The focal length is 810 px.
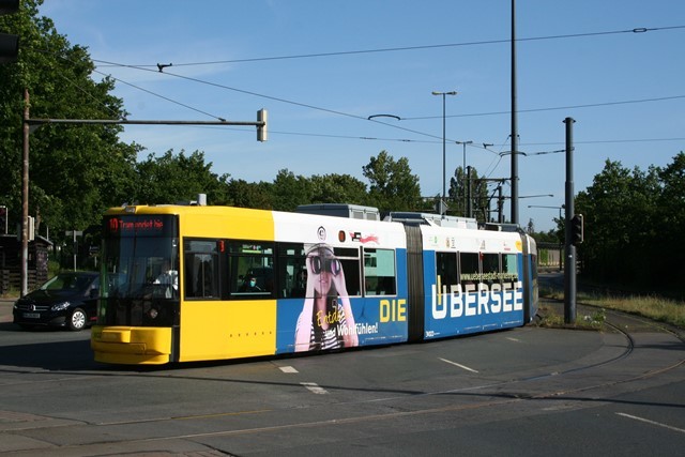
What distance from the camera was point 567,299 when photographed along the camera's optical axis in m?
25.5

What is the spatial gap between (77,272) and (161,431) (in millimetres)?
15668

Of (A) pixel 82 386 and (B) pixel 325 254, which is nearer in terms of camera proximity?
(A) pixel 82 386

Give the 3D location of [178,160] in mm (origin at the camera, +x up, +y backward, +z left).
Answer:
(6541, -77250, 15689)

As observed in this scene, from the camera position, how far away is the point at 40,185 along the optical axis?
42.3 meters

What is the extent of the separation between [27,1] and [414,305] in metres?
28.9

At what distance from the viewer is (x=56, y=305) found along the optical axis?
21.8 metres

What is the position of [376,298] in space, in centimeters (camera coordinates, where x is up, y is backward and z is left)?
(-156, -1809, -75)

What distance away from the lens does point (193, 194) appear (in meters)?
70.9

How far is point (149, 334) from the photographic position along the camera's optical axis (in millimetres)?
13555

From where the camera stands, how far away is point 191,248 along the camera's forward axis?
1411 cm

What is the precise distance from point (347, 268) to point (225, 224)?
3.68 m

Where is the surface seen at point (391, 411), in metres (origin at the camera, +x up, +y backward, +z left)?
(-2.46, -10.87, -0.65)

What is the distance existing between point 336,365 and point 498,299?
867cm

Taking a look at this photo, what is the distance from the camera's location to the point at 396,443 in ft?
28.4

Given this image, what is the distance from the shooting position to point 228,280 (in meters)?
14.6

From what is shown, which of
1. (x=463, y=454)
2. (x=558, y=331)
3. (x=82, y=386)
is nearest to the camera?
(x=463, y=454)

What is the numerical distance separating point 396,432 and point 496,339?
41.8ft

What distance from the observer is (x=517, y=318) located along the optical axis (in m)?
24.3

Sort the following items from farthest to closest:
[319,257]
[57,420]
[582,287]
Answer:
[582,287] → [319,257] → [57,420]

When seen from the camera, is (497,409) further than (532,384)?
No

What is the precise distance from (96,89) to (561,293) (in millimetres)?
31351

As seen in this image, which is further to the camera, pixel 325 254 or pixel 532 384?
pixel 325 254
